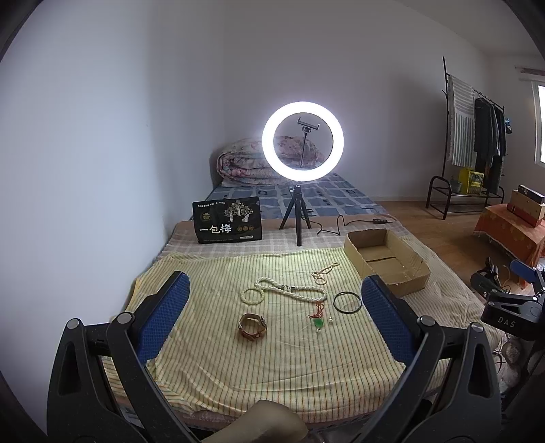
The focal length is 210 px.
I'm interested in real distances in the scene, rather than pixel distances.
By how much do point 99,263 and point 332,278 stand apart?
1.918 feet

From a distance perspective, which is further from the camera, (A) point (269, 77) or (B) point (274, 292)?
(A) point (269, 77)

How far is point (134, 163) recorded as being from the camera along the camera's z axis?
1.648 ft

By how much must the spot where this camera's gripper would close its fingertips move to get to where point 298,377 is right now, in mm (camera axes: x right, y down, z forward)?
(44, 246, 152)

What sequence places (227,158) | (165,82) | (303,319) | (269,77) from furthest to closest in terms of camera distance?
1. (269,77)
2. (227,158)
3. (165,82)
4. (303,319)

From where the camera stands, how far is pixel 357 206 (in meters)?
1.069

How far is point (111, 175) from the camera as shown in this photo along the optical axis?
40.0 centimetres

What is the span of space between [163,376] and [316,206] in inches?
39.30

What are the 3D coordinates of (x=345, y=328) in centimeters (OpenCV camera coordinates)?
(15.1, 23.7, 37.6)

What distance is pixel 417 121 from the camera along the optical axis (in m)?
1.686

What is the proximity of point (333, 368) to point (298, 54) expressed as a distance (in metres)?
2.073

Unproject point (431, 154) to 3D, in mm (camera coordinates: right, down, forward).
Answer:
(1804, -693, 1826)

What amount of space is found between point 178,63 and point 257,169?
87.8cm

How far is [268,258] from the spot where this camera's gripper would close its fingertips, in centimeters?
50.9

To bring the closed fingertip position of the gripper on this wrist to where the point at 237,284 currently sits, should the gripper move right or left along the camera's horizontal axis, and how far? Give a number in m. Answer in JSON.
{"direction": "left", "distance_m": 0.093}

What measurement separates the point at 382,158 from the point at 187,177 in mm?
1821

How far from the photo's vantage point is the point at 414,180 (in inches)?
77.24

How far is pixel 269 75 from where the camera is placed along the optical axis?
1.546 m

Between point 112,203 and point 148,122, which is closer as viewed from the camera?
point 112,203

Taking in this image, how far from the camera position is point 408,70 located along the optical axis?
4.768ft

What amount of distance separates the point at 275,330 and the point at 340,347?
13.8cm

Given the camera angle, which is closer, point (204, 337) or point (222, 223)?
point (204, 337)

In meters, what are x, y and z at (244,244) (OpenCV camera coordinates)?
(-0.099, 0.099, 0.714)

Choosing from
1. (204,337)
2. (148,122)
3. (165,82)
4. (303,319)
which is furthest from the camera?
(165,82)

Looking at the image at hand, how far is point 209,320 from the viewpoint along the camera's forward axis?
0.403m

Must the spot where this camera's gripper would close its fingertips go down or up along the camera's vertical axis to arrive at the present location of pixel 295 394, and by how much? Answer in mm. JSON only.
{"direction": "down", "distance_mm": 260}

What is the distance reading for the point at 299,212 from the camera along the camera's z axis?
2.353 feet
